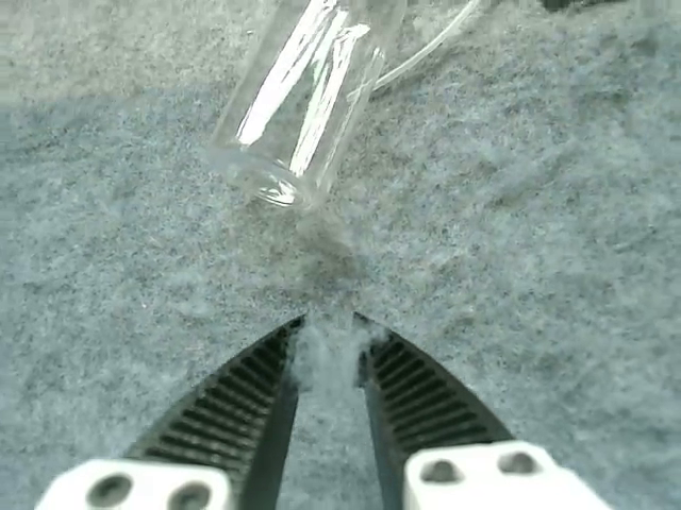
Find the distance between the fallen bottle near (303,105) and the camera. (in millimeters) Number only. 186
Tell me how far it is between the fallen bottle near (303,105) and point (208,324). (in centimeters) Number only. 9.0
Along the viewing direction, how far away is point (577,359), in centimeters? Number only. 14.4
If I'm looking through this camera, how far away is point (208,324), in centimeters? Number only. 16.7
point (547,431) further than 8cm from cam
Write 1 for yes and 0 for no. 1
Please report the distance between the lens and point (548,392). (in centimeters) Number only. 14.3
